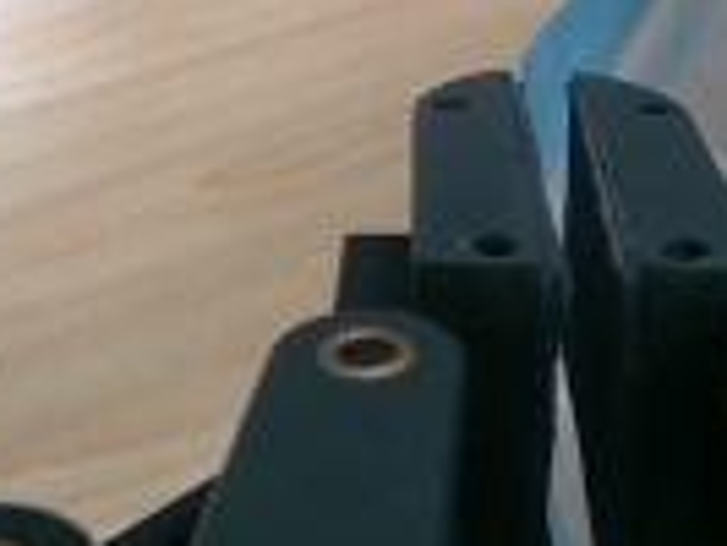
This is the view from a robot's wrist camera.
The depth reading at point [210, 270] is 0.300 metres.
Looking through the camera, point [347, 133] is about 0.343 metres away.
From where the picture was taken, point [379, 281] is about 0.098 metres away.
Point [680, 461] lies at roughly 0.084 metres from the camera.
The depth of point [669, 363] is 0.082 metres.
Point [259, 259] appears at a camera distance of 0.305 metres.
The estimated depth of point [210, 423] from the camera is 0.271 metres.
